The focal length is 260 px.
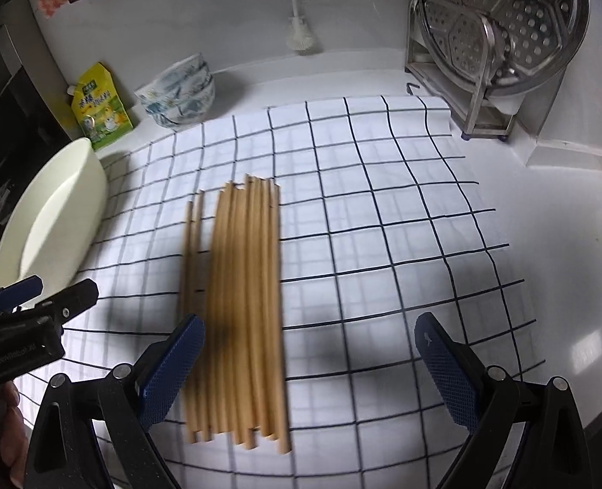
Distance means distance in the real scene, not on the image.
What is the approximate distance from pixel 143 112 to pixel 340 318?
52.6cm

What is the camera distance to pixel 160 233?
0.844 feet

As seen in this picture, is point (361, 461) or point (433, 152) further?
point (433, 152)

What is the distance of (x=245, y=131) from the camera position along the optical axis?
304 mm

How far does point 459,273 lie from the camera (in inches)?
7.42

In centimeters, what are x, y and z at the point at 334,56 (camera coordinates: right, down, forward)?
(5.5, -32.6, 36.7)

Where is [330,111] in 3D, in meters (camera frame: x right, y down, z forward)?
(0.034, -0.158, 0.283)

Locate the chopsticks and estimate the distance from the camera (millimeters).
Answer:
(240, 300), 205 millimeters

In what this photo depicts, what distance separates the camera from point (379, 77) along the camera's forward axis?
370mm

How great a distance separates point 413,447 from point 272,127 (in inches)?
13.78

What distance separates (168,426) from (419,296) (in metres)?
0.233

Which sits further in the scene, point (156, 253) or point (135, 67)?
point (135, 67)

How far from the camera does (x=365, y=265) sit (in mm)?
207

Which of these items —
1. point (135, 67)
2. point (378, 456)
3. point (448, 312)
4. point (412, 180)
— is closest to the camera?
point (378, 456)

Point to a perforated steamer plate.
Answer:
(501, 31)

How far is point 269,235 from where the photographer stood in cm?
23.2

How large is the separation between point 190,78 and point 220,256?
0.253 meters

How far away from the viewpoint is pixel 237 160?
0.295m

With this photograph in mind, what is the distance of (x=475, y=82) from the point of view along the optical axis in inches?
8.48
